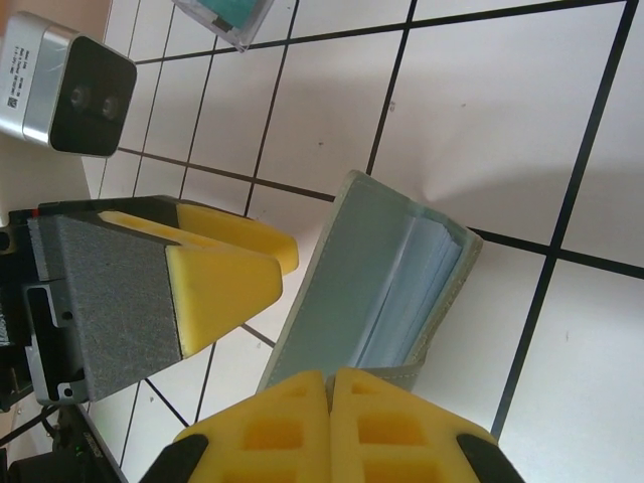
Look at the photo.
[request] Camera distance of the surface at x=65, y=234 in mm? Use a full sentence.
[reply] From where the picture was taken, the surface at x=65, y=234 is about 115 mm away.
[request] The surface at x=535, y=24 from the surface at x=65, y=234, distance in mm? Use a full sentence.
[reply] Taking depth into account, the surface at x=535, y=24 and the surface at x=65, y=234 are 198 mm apart.
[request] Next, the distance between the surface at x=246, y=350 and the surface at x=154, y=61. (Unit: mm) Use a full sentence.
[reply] The vector from the surface at x=246, y=350 to the surface at x=154, y=61 has a length of 336 mm.
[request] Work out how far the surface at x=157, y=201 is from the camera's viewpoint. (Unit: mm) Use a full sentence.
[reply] Along the camera's viewing axis, the surface at x=157, y=201 is 189 mm out.
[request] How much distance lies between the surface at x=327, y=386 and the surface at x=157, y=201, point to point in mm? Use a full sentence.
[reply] The straight-line distance between the surface at x=327, y=386 and the surface at x=157, y=201 is 142 mm.
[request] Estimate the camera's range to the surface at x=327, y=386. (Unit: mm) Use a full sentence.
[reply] The surface at x=327, y=386 has a depth from the camera of 81 mm.
